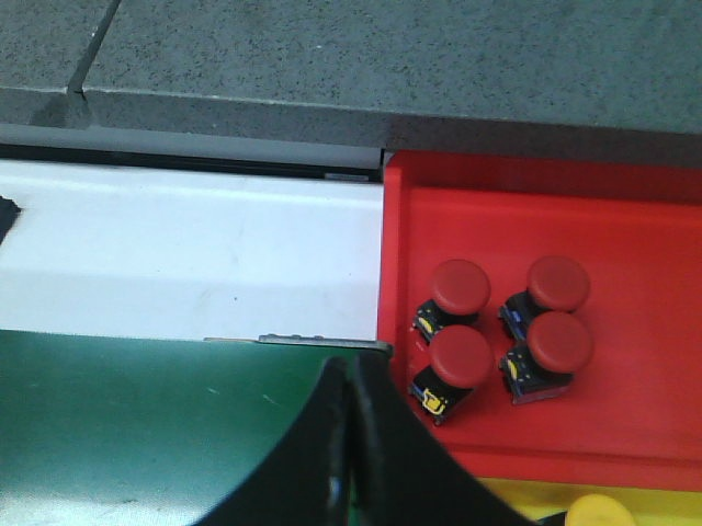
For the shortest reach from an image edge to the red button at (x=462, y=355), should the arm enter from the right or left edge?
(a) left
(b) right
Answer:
b
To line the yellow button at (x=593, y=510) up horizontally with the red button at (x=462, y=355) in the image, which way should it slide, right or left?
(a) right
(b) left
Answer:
b
